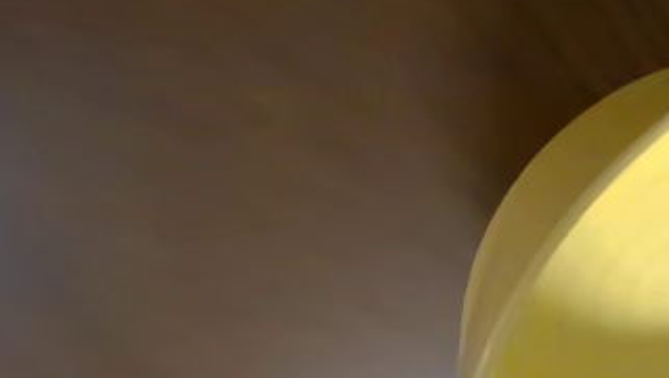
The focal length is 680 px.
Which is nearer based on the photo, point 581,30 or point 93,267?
point 581,30

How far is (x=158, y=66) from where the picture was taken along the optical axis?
154 millimetres

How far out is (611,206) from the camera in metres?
0.13

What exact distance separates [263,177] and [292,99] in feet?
0.06

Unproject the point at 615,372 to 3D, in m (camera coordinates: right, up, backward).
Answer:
(0.061, -0.040, -0.139)

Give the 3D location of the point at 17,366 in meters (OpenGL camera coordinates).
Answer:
(-0.074, -0.043, -0.180)

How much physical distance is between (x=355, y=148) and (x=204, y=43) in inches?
1.50

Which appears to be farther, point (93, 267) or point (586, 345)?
point (93, 267)

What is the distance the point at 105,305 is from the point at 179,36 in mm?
66

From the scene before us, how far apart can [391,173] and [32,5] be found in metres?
0.08

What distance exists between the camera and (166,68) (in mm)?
154

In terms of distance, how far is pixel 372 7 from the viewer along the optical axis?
0.469 feet

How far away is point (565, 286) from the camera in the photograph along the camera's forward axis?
13.6 centimetres

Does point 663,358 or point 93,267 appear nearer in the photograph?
point 663,358

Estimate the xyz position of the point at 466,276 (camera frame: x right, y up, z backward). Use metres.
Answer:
(0.031, -0.020, -0.156)

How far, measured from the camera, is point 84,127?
0.526 ft

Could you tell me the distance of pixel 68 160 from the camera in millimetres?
163

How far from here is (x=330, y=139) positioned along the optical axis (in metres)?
0.15

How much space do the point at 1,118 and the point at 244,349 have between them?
73 millimetres

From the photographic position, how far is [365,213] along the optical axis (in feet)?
0.51
